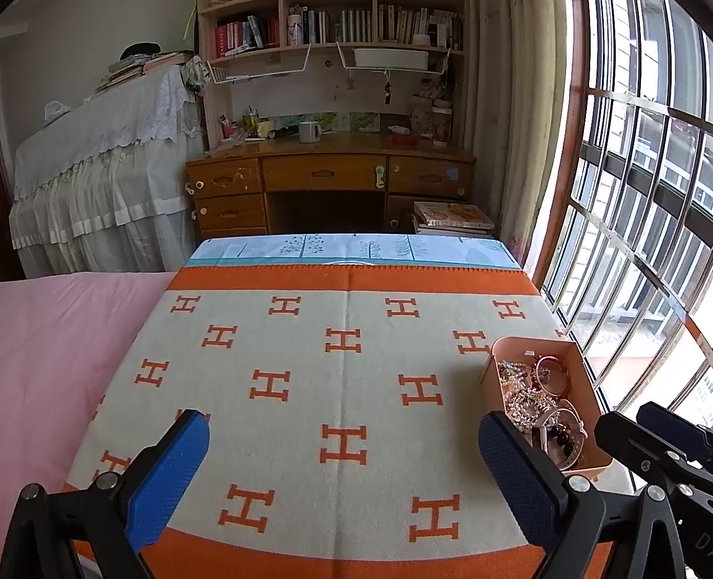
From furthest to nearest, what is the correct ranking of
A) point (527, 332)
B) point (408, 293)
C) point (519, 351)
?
point (408, 293)
point (527, 332)
point (519, 351)

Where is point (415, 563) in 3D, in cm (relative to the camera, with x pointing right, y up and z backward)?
(5.4, -22.5, -19.2)

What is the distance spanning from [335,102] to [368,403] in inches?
63.06

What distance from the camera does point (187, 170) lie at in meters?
1.172

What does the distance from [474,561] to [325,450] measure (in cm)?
18.3

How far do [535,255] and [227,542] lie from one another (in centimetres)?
96.9

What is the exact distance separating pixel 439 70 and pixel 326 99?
0.623m

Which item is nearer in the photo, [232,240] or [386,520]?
[386,520]

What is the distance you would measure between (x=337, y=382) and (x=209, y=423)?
6.07 inches

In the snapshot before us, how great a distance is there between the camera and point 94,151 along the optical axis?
1082mm

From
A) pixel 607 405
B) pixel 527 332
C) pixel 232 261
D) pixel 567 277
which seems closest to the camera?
pixel 527 332

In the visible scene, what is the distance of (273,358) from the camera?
386 mm

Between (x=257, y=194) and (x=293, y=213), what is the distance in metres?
0.266

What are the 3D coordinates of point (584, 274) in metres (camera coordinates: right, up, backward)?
(0.756, 0.070, -0.874)

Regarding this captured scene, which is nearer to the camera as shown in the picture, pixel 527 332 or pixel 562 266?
pixel 527 332

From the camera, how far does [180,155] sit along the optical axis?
1.220 m

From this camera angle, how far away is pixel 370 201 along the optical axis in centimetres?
137.5

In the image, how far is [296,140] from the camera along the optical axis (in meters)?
1.308

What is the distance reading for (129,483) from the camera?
5.5cm

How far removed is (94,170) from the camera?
1.093 meters

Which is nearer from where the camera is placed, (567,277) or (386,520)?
(386,520)

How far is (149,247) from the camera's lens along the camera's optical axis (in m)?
1.274

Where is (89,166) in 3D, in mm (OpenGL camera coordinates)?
(-1290, 656, -1091)
